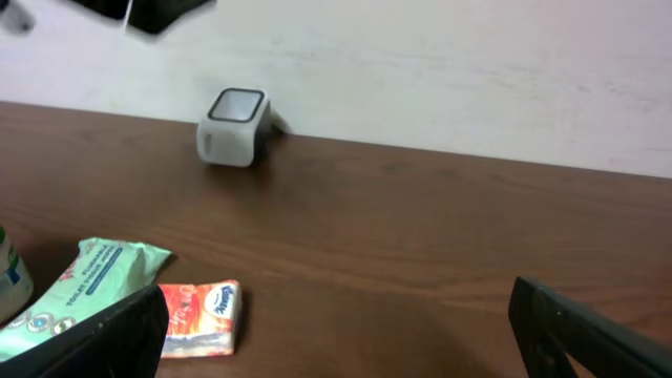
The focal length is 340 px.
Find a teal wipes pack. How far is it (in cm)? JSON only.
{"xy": [86, 288], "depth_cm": 26.5}
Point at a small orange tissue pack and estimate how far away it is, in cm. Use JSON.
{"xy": [200, 314], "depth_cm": 24.6}
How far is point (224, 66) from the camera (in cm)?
58.6
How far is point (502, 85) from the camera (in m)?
0.52
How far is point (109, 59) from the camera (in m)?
0.62
